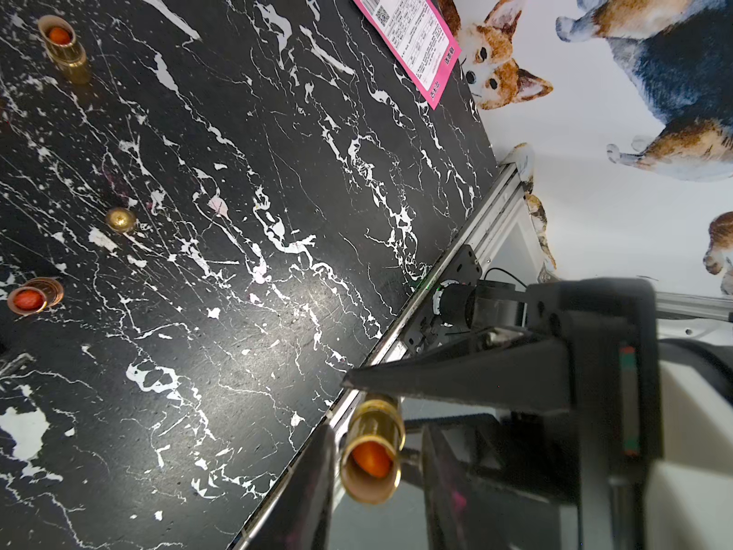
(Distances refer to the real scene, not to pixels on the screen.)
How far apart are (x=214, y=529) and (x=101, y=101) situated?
15.24 inches

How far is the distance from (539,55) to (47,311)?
0.632 metres

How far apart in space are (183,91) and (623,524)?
377 mm

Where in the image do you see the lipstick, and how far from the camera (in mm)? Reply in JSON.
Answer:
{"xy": [372, 457], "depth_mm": 107}

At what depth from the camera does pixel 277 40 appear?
320 mm

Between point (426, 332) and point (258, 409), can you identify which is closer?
point (258, 409)

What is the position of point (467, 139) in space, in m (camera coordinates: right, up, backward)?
(0.169, 0.211, -0.497)

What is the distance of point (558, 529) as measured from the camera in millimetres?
86

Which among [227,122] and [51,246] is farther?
[227,122]

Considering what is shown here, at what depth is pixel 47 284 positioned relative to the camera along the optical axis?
21.8 centimetres

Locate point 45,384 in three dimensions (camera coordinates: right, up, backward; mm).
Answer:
(-246, -79, -252)

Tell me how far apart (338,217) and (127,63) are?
22.2 cm

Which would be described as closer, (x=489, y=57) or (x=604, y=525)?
(x=604, y=525)

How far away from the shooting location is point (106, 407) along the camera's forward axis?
27.4 centimetres

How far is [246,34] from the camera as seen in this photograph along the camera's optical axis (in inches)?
11.97

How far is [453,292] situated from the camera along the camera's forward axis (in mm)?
447

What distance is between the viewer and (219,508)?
33.3cm

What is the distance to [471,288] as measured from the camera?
439mm
